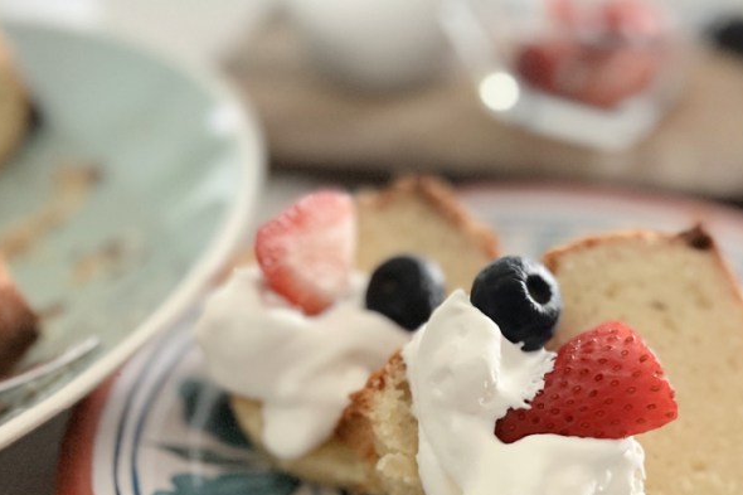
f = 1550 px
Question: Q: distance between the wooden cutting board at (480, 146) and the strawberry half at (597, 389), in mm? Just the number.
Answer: 194

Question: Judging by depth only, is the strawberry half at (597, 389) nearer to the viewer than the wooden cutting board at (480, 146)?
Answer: Yes

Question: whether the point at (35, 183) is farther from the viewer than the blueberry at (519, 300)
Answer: Yes

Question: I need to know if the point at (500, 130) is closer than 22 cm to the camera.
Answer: No

